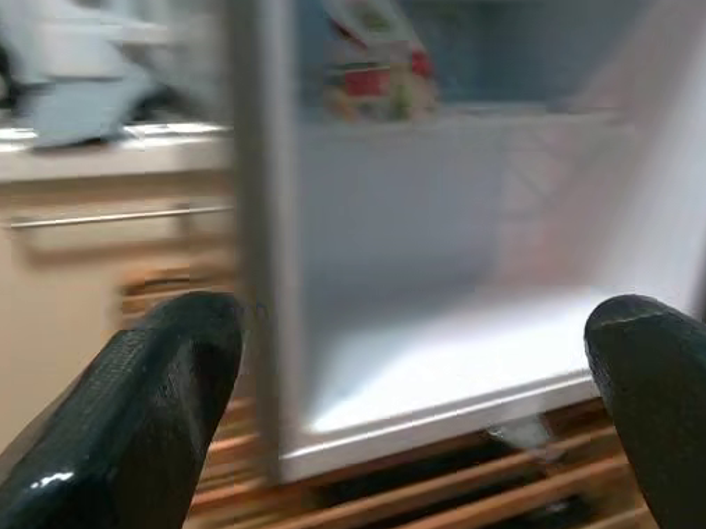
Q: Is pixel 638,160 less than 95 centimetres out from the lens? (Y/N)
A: Y
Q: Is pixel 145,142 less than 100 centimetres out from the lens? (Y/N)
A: Y
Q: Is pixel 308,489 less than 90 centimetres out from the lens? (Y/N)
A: Y
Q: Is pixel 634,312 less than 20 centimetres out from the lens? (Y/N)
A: Y
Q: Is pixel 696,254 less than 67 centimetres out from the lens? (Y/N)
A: Y
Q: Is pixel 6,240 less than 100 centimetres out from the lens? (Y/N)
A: Y
